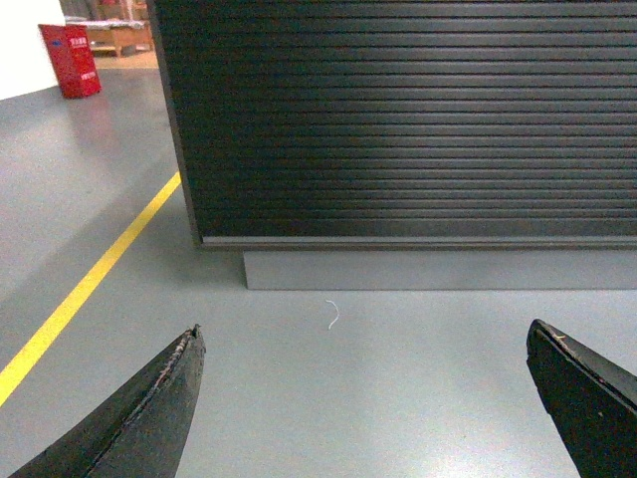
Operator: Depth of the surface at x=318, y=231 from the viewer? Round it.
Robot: around 89 cm
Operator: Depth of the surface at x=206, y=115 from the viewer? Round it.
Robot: around 76 cm
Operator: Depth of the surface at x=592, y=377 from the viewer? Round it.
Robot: around 8 cm
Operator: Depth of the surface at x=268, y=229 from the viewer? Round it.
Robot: around 88 cm
